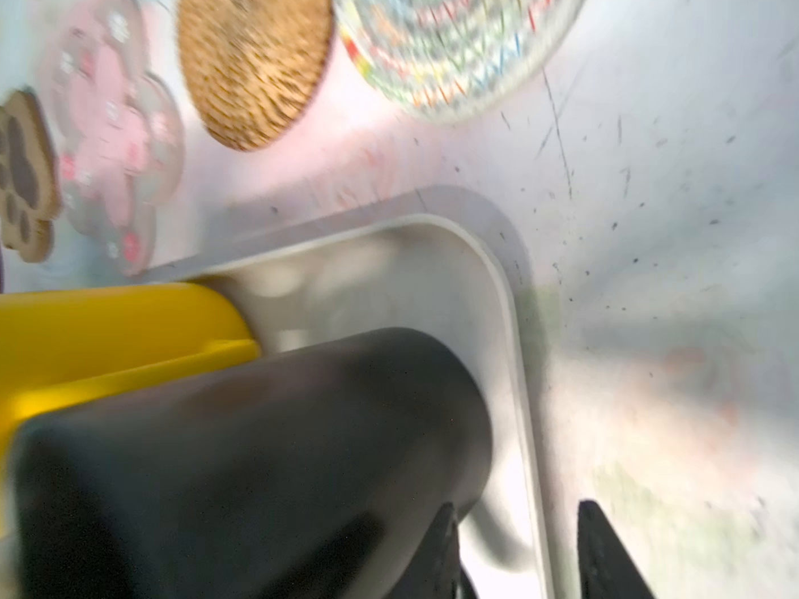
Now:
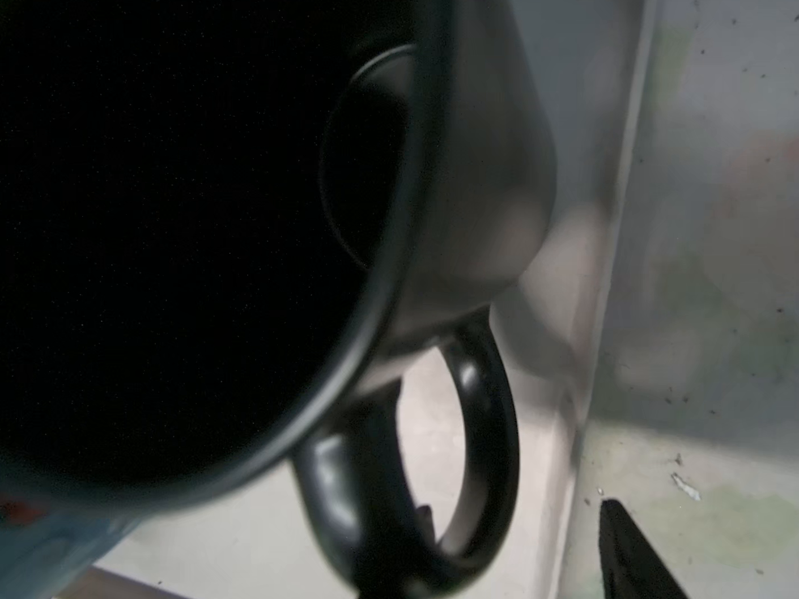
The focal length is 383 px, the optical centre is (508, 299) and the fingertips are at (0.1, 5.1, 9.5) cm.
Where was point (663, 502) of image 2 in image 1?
out of view
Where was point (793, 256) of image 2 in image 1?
[702, 454]
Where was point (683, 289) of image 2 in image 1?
[616, 491]
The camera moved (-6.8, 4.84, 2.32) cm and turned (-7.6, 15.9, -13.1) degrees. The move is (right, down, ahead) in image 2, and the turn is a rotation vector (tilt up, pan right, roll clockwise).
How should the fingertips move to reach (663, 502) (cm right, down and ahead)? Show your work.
Match in image 1: out of view, so can't triangulate
Depth ≈ 13.0 cm
Right of the camera ≈ 5.3 cm
Down from the camera ≈ 6.4 cm
Offset = (right, down, depth) − fingertips = (5.3, 6.4, 13.0) − (0.1, 5.1, 9.5) = (5.2, 1.3, 3.5) cm
Between the fingers? no
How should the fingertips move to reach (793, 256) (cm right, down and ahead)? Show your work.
Match in image 1: (702, 454)
Lens distortion: small
Without the rotation = (702, 454) rotated by (7.6, -15.9, 13.1) degrees = (549, 411)
Shift in x = 549 − 793 = -244 px
Pixels from centre = 549 − 508 = 41 px
Depth = (focal length × move right − pixels from centre × move ahead) / shift = (383 × (-6.8) − 41 × 2.32) / (-244) = (-2604.4 − 95.12) / (-244) = -2699.52 / (-244) = 11.1 cm
Right of the camera = (x − centre x) × depth / focal length = (793 − 508) × 11.1 / 383 = 8.3 cm
Down from the camera = (y − centre y) × depth / focal length = (256 − 299) × 11.1 / 383 = -1.2 cm
Offset = (right, down, depth) − fingertips = (8.3, -1.2, 11.1) − (0.1, 5.1, 9.5) = (8.2, -6.3, 1.6) cm
Between the fingers? no
